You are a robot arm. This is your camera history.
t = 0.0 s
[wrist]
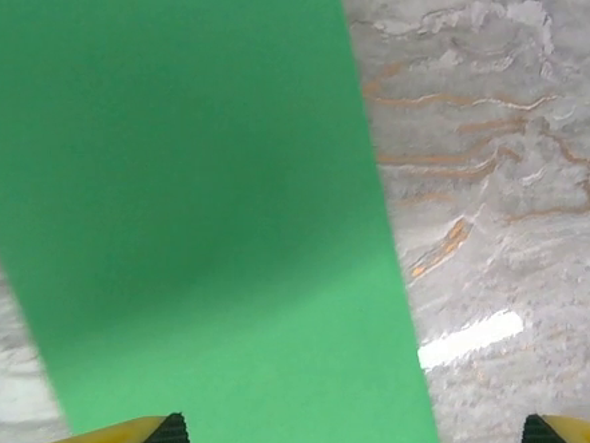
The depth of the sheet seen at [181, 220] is 15.1 cm.
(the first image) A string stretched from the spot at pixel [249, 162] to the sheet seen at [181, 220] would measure 2.5 cm.
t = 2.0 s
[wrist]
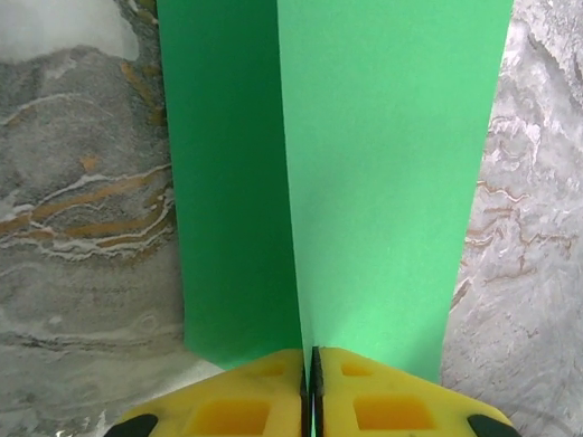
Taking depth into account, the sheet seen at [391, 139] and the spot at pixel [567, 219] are 15.2 cm apart.
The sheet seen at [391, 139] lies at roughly 11.0 cm from the camera.
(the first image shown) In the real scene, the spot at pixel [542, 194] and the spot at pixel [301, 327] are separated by 8.6 cm, point to point.
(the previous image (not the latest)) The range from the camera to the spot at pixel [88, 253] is 15.0 cm.
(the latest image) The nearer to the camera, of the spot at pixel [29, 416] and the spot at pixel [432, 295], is the spot at pixel [29, 416].
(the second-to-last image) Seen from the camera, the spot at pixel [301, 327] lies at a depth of 15.9 cm.
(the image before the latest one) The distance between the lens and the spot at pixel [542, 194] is 16.0 cm.
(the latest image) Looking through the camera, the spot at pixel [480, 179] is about 15.2 cm away.
